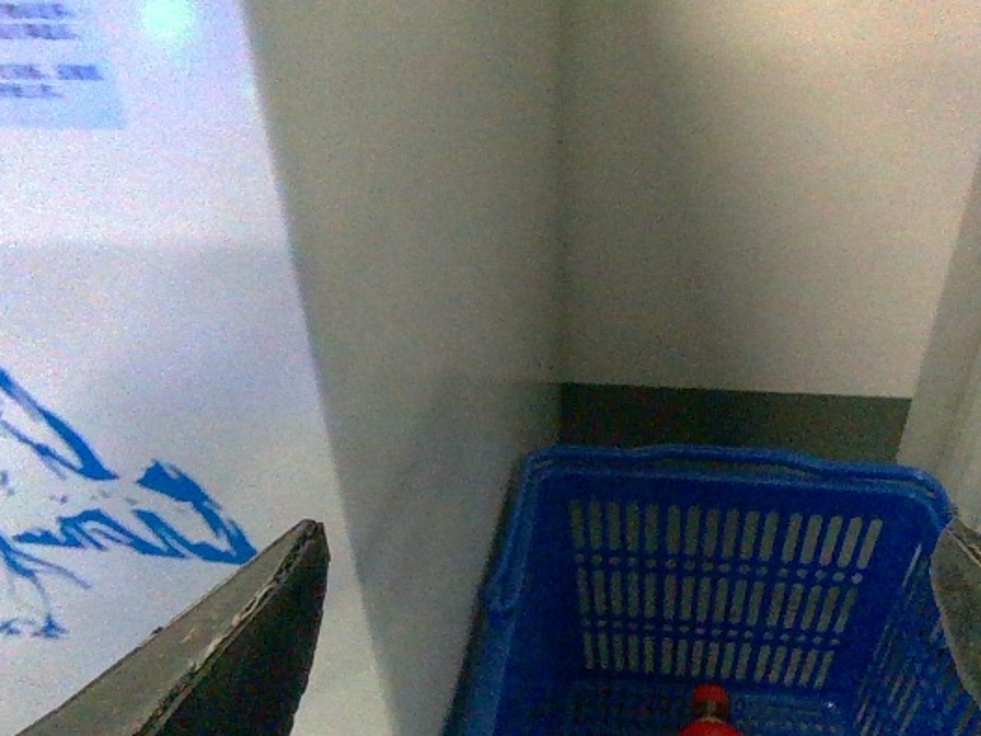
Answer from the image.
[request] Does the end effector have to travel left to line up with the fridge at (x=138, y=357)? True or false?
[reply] true
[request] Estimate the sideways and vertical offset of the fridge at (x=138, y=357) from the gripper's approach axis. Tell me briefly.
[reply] It's 137 mm left and 35 mm down.
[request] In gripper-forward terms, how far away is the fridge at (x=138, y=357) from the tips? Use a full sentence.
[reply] To be level with the fridge at (x=138, y=357), the gripper must still advance 121 mm.
